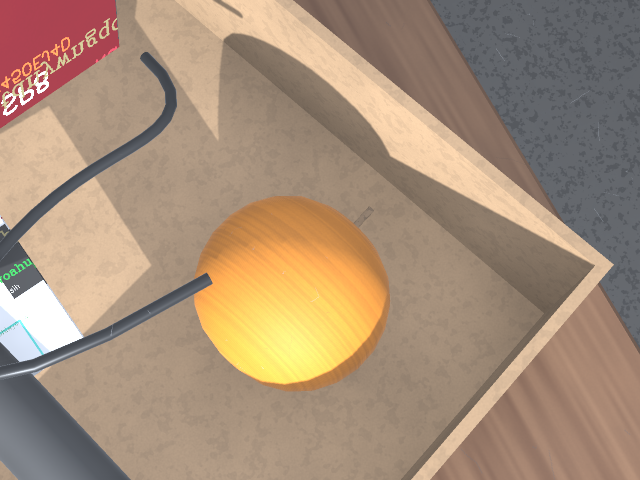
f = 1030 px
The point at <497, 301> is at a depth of 39 cm.
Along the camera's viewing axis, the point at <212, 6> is 40 cm out.
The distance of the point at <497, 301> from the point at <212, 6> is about 16 cm.
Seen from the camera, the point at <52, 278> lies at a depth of 39 cm.
